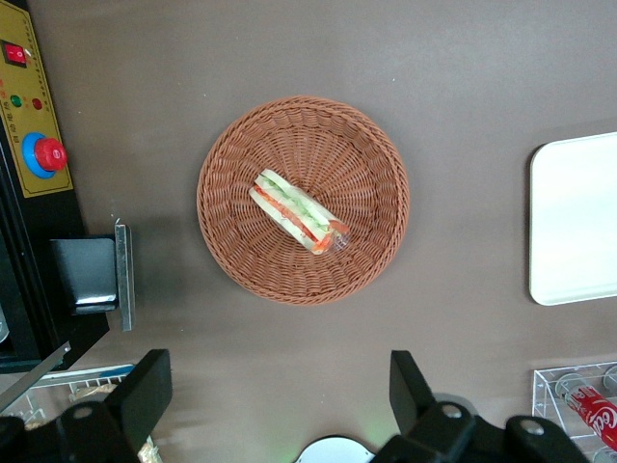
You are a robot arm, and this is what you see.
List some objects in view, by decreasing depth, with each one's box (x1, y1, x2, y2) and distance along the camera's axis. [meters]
1. white wire basket: [532, 362, 617, 461]; 0.677 m
2. white wire basket: [2, 365, 162, 463]; 0.667 m
3. red soda bottle: [555, 373, 617, 450]; 0.592 m
4. white tray: [529, 132, 617, 306]; 0.588 m
5. round wicker basket: [197, 96, 410, 305]; 0.536 m
6. wrapped sandwich: [249, 169, 350, 255]; 0.466 m

